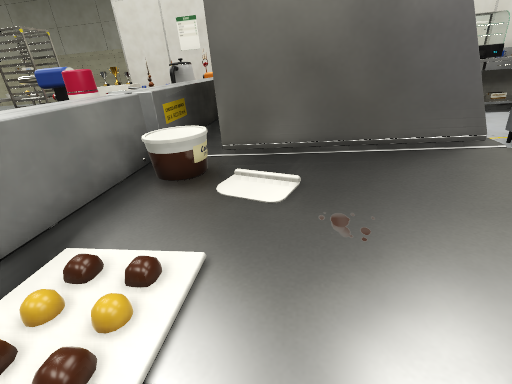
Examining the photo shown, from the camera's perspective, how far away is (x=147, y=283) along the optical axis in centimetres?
23.4

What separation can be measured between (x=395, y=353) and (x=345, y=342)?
3.0 centimetres

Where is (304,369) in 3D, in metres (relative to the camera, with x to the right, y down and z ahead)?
(0.029, 0.108, 0.169)

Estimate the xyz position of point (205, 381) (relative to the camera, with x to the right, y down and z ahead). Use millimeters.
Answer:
(-30, 114, 167)

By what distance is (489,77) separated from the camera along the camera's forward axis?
16.938 feet

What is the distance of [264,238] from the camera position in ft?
0.989

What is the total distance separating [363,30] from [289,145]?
25.1 cm

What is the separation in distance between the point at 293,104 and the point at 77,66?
20.072 m

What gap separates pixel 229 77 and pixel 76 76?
354 millimetres

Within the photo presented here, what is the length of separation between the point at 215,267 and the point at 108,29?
1923.0cm

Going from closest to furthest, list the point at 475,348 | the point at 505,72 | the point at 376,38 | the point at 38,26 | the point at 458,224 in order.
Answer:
the point at 475,348 < the point at 458,224 < the point at 376,38 < the point at 505,72 < the point at 38,26

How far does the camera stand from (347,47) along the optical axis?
523 millimetres

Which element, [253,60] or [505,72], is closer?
[253,60]

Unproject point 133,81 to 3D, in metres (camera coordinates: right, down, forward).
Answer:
(-2.718, -2.452, 6.205)

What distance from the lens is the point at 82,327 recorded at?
0.663 ft

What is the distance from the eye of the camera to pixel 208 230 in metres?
0.326

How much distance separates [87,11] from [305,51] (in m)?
19.606

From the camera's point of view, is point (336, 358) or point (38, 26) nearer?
point (336, 358)

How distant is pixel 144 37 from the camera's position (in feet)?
18.995

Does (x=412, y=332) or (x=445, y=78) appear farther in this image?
(x=445, y=78)

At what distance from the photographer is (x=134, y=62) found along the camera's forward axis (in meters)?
6.031

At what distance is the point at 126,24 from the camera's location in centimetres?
573.9

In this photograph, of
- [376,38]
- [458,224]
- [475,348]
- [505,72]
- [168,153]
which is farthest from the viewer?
[505,72]
